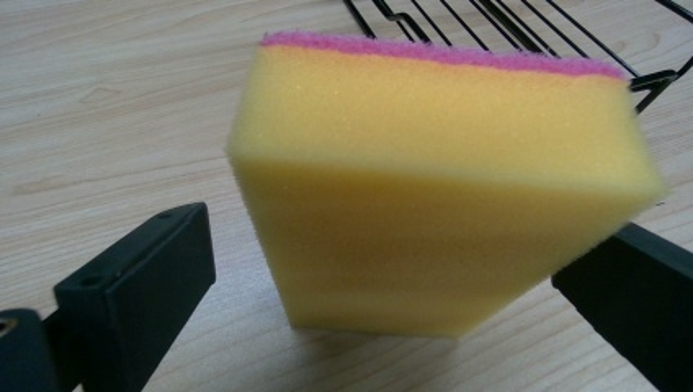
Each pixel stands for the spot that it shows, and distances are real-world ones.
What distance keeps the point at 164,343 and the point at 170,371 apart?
0.076 m

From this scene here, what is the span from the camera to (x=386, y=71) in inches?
2.50

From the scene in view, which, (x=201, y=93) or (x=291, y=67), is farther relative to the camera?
(x=201, y=93)

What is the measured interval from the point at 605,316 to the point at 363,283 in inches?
2.20

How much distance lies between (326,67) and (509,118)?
0.108ft

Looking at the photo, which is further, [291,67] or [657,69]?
[657,69]

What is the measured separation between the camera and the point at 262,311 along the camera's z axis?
14.8cm

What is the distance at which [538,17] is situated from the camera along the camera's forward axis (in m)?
0.273

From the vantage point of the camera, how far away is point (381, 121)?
0.191ft

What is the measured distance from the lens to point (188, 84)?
0.704 ft

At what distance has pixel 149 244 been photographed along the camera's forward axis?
0.232 ft

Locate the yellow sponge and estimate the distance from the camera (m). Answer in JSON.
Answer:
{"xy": [433, 196], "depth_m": 0.060}

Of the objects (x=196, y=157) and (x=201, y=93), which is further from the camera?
(x=201, y=93)

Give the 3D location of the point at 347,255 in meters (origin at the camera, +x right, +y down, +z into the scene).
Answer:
(0.000, 0.013, 0.081)

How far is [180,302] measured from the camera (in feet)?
0.261

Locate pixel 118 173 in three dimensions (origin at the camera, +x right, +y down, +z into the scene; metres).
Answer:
(-0.116, -0.011, 0.179)

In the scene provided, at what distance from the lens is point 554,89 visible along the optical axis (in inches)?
2.53

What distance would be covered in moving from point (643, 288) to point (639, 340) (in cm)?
1.1
